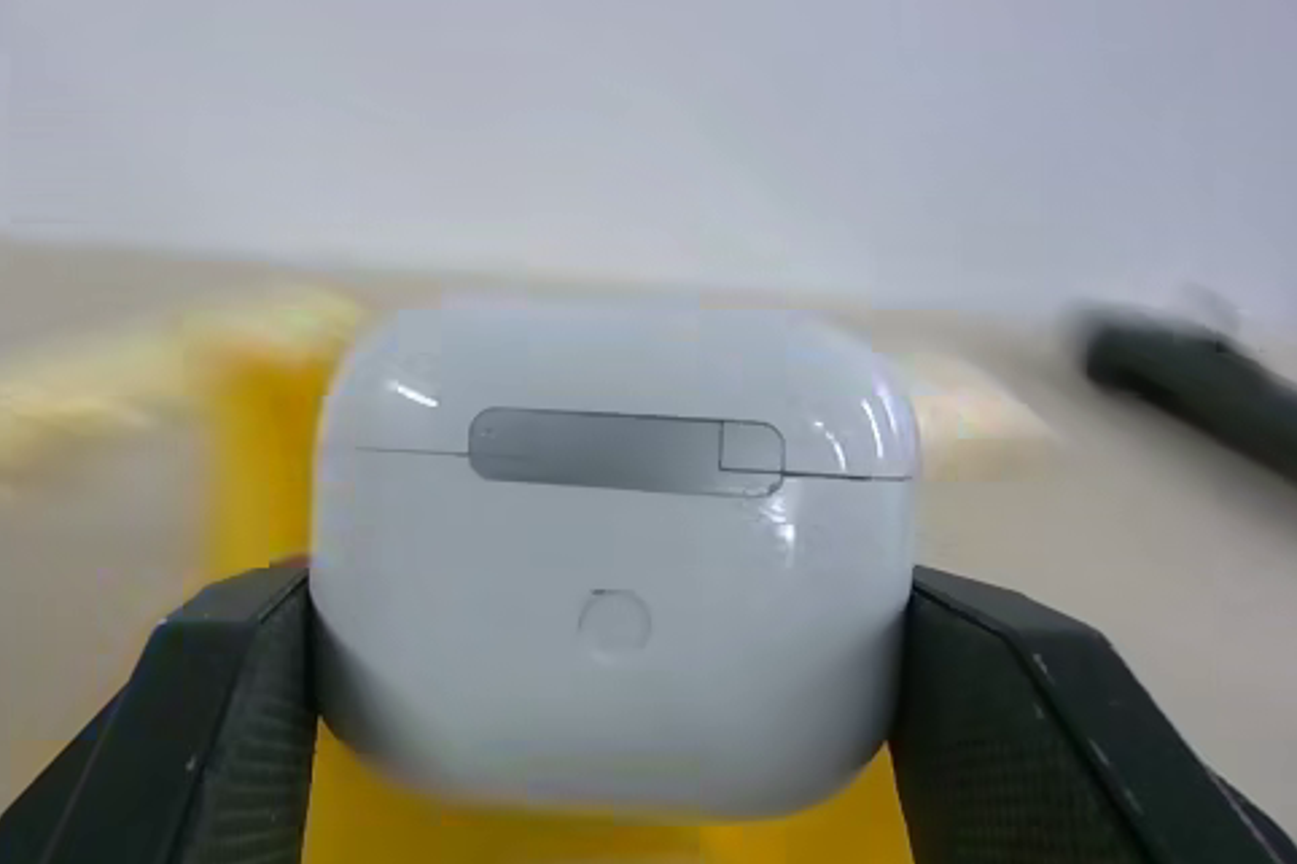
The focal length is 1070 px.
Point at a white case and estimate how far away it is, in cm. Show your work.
Location: (614, 536)
Edges: (316, 540), (910, 571)
Span in pixels = √((910 − 316)² + (571 − 540)²) = 595 px
Actual span ≈ 5.0 cm
Depth = focal length × actual span / span in pixels = 1070 × 5.0 / 595 = 9.0 cm
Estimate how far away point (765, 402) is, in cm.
8.5
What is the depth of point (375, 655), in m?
0.089
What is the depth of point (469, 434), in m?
0.087
